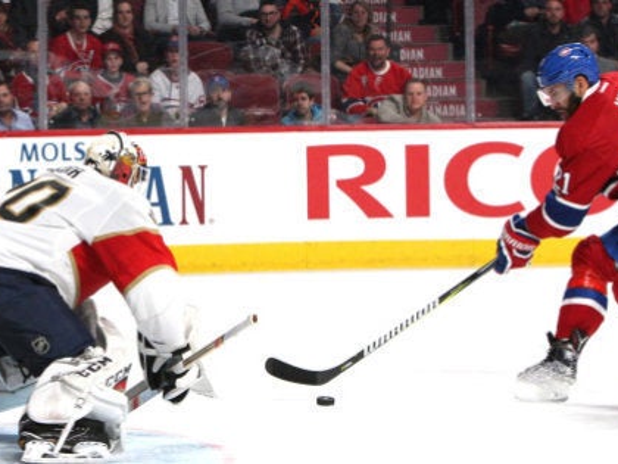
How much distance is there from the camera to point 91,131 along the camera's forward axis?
1773 centimetres

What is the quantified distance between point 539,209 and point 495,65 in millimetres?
8389

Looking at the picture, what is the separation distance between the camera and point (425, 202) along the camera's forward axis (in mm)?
18017

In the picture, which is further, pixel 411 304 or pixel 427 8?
pixel 427 8

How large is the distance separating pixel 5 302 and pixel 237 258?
9.35 meters

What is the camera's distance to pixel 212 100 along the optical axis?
1812 cm

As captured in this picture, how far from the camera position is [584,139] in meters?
9.85

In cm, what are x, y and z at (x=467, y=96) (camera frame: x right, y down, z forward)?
(82, -70, 1847)

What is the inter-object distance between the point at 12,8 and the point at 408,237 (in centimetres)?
231

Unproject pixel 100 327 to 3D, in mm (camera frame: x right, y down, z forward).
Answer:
(-521, 239, 8866)

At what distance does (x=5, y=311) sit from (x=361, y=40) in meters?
10.3

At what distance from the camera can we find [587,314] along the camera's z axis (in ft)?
34.1

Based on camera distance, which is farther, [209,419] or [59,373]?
[209,419]

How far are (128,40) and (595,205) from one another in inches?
99.4

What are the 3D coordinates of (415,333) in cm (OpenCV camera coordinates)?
(40, 38, 1340)

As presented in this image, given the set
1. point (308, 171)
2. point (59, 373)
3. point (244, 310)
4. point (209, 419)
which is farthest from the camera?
point (308, 171)

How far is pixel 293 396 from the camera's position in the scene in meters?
10.6

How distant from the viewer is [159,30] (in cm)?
1812

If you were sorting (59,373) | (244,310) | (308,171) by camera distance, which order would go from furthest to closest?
1. (308,171)
2. (244,310)
3. (59,373)

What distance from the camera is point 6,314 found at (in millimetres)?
8334

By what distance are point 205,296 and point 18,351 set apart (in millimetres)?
7442

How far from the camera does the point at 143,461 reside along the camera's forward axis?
27.9 ft
